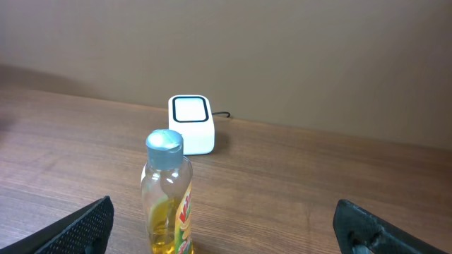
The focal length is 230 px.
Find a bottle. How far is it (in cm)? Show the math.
Location: (168, 170)
Opposite edges: (141, 191), (191, 191)
Size in pixels = 191 - 141 = 50 px
Real size ~ 4.4 cm
Distance = focal length * real size / size in pixels = 230 * 4.4 / 50 = 20.2 cm
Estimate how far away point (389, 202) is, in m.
0.38
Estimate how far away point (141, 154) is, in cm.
45.5
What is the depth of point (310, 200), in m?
0.37
